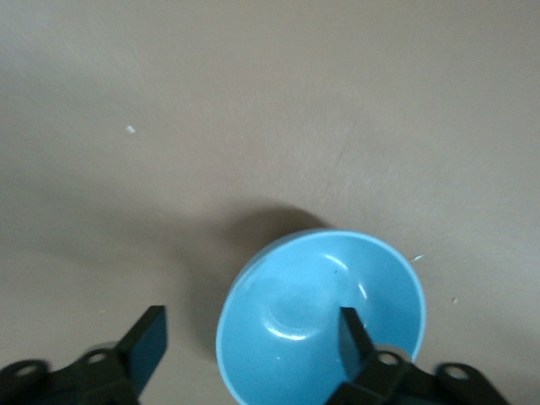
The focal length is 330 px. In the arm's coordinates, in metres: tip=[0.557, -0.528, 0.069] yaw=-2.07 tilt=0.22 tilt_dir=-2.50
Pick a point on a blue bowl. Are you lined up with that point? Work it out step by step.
Blue bowl: pixel (312, 321)
Spot straight below the gripper: (240, 286)
Offset right in the picture ≈ 0.052 m
Offset up in the picture ≈ -0.034 m
Picture right, in the arm's axes = (cos(yaw), sin(yaw)) = (cos(-2.07), sin(-2.07)) = (-0.479, -0.878)
Picture up, in the arm's axes = (-sin(yaw), cos(yaw)) = (0.878, -0.479)
Move = offset right × picture right + offset up × picture up = 0.052 × (-0.479, -0.878) + (-0.034) × (0.878, -0.479) = (-0.055, -0.029) m
New position = tip + move = (0.557, -0.528) + (-0.055, -0.029) = (0.502, -0.557) m
Length of the move = √((-0.055)² + (-0.029)²) = 0.062 m
Lined up (within 0.02 m)? 0.062 ≥ 0.02, so no
